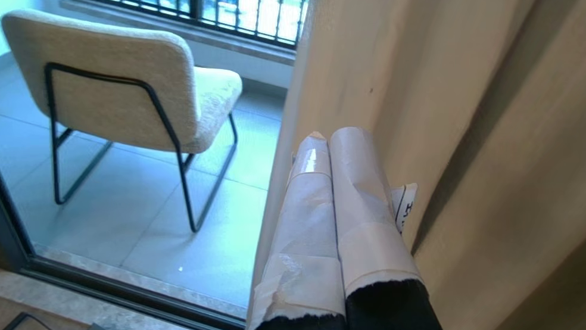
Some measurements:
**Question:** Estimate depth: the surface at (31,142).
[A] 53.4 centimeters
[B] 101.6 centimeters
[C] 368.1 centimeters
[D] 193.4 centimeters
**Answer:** D

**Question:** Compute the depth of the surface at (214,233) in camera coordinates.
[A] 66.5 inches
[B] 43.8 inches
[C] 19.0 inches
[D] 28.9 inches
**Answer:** A

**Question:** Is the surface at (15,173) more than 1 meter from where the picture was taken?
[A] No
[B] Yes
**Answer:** B

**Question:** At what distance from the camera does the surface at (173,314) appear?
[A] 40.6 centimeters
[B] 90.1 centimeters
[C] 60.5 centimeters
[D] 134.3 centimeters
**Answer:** D

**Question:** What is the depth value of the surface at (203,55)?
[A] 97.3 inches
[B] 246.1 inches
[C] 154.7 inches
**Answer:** A

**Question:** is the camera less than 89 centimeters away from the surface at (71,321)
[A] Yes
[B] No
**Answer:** B

